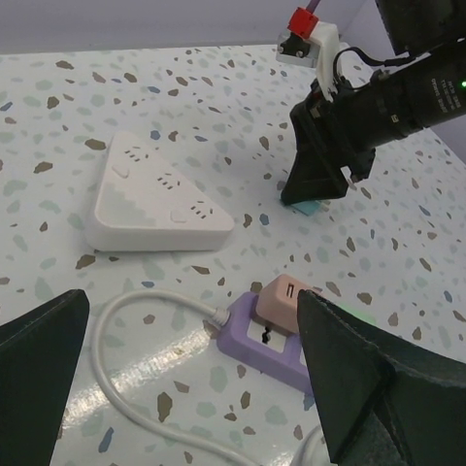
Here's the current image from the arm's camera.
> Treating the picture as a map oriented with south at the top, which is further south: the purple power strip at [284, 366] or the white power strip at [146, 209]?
the white power strip
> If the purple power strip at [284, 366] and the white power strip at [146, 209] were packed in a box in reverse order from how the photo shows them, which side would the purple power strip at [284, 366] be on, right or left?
left
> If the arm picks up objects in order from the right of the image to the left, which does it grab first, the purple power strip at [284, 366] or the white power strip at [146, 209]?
the purple power strip
